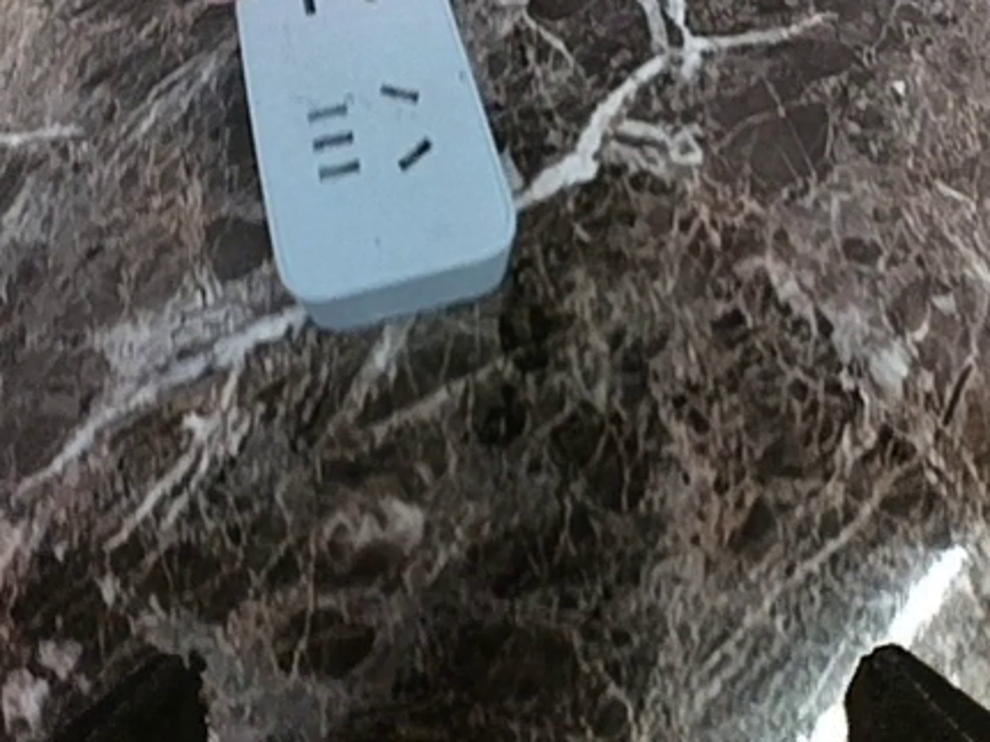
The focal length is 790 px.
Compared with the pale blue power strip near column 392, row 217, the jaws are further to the right in the image.
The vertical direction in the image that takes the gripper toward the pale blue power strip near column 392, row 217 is up.
